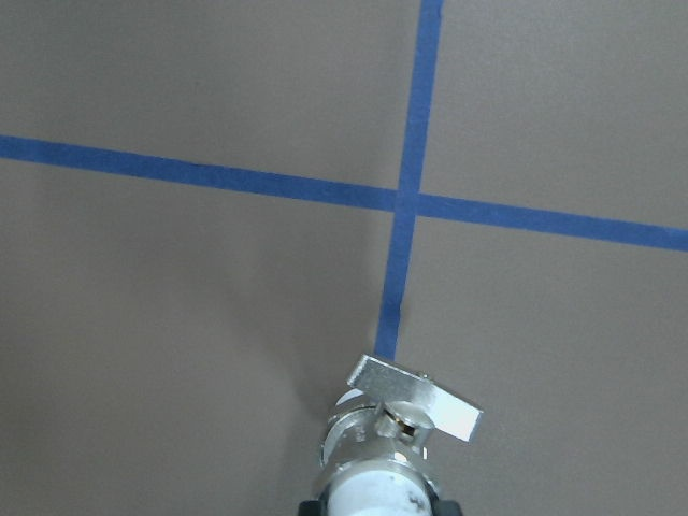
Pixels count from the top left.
- Does the point seen at (387, 441) fall at a range of less than 37 cm from the camera? Format: JSON
- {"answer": true}
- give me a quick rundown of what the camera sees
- A plain grey surface is marked with two blue lines that cross each other. At the bottom of the frame there is a shiny metal assembly with a rounded white part in front and a flat silver bar beside it. The rest of the surface is empty.
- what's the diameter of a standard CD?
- 120 mm
- If I'm looking through this camera, how far away is the point seen at (162, 321), in cm? Format: JSON
- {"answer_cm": 22.8}
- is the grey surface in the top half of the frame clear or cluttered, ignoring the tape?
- Clear
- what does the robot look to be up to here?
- Probably handling or positioning a metal part over the surface
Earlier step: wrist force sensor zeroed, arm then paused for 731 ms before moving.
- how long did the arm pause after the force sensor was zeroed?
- 731 ms
- Is the point at (668, 160) more distant from the camera than 35 cm? Format: JSON
- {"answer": false}
